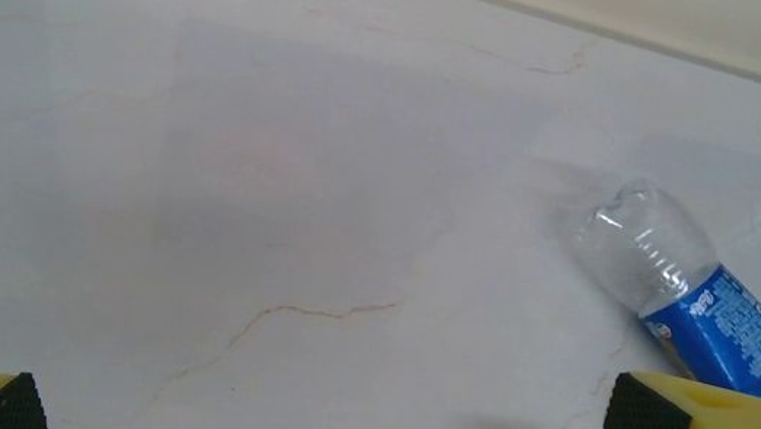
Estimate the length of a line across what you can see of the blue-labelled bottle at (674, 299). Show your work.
Physical size: about 5.3 cm
Endpoints: (647, 327), (716, 257)
Size in pixels = sqrt((716 - 647)^2 + (327 - 257)^2) = 98 px
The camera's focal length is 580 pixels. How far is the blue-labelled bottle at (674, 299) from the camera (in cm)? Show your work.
Distance = focal length * physical size / size in pixels = 580 * 5.3 / 98 = 31.4 cm
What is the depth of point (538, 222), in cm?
35.4
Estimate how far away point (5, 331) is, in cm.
23.6
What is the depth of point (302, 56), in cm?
37.3
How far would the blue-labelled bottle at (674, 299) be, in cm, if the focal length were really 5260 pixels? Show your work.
Distance = focal length * physical size / size in pixels = 5260 * 5.3 / 98 = 284.5 cm
